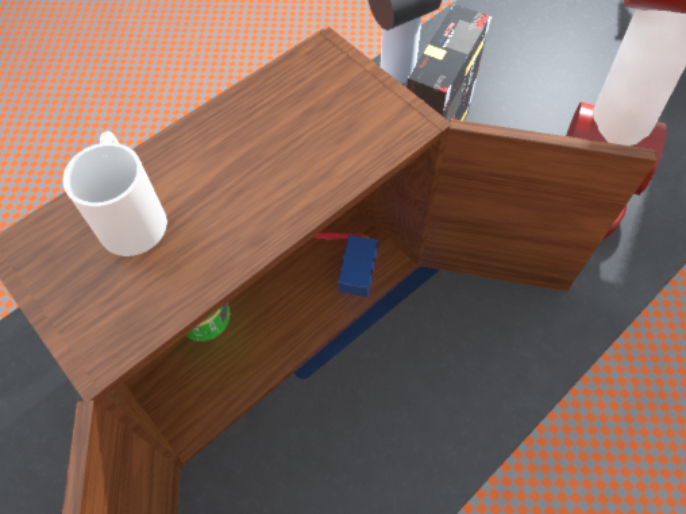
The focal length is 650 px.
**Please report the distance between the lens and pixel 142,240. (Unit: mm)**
607 mm

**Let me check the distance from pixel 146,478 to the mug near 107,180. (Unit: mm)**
319 mm

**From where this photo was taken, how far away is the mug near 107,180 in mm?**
611 mm

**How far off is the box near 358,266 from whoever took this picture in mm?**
929 mm

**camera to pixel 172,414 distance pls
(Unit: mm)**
867 mm

